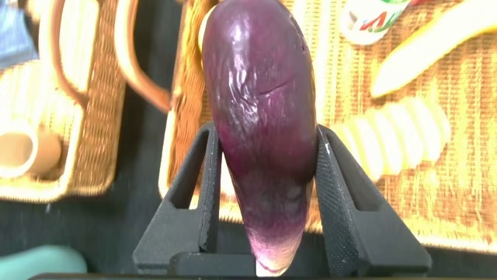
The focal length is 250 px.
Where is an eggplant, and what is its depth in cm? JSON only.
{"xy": [256, 54], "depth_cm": 8.8}
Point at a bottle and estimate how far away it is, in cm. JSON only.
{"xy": [368, 16], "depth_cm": 22.4}
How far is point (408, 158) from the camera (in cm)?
22.5
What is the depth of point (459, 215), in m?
0.245
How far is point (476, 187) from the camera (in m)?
0.248
